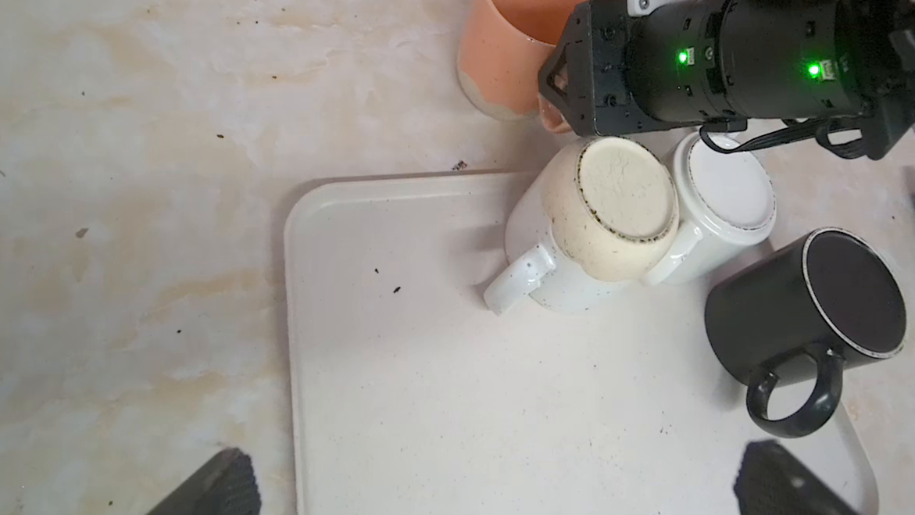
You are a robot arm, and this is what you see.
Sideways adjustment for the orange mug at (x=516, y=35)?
Maybe 0.7 inches to the right.
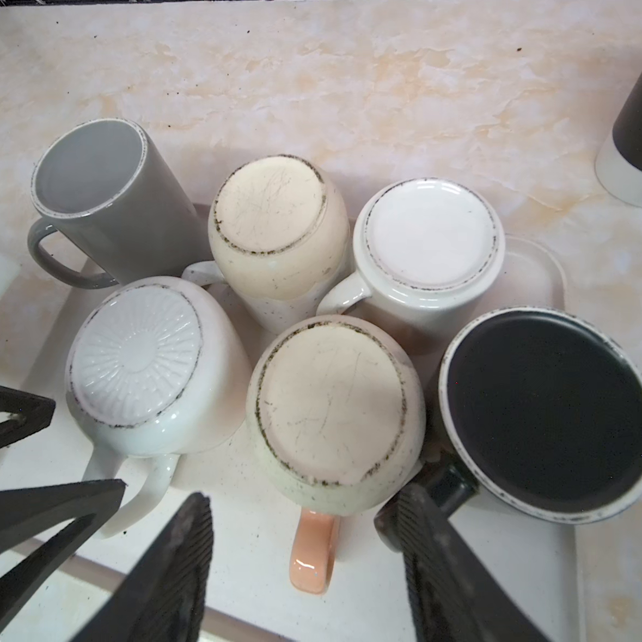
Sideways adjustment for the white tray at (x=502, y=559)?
Maybe 4.5 inches to the right.
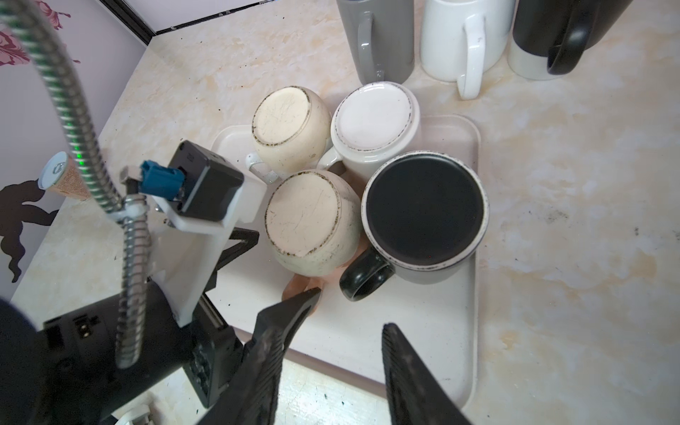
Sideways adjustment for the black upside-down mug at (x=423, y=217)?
Maybe 2.5 inches to the right.
